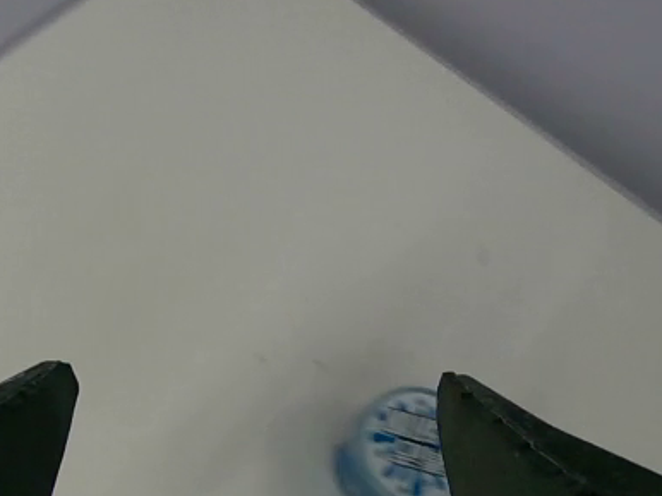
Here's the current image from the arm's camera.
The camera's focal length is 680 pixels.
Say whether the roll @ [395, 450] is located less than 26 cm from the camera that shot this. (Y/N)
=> N
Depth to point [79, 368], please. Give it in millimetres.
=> about 401 mm
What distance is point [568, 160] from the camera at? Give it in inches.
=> about 22 in
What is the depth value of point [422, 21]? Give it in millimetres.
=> about 622 mm
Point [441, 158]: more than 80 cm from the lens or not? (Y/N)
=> N
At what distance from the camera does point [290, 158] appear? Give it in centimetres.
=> about 50 cm
